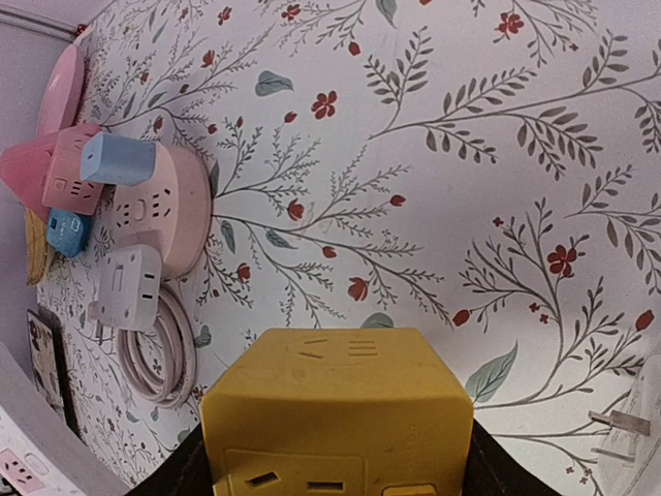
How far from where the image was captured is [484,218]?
14.2cm

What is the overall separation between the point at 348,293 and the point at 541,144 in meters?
0.12

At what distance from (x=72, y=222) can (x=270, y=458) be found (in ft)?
1.25

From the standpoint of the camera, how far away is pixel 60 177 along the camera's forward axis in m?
0.26

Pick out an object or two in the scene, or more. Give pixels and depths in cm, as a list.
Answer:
- yellow cube-shaped plastic plug (336, 403): 6.5 cm

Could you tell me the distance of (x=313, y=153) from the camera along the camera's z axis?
0.612 ft

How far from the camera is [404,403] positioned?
65 millimetres

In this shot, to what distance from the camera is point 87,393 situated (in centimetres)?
37.2

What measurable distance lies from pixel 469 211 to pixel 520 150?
0.04 m

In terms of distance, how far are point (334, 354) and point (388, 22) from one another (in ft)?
0.55

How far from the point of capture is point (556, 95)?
4.88 inches

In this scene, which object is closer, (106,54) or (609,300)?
(609,300)

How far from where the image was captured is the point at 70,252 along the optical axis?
13.28 inches

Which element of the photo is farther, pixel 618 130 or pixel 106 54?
pixel 106 54

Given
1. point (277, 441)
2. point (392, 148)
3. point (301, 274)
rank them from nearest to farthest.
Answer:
point (277, 441) → point (392, 148) → point (301, 274)

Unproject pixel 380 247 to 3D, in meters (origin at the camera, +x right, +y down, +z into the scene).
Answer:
(0.023, 0.001, 0.167)

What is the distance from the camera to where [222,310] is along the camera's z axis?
8.74 inches

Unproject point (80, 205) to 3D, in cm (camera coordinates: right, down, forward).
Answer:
(-25.5, -4.2, 29.2)
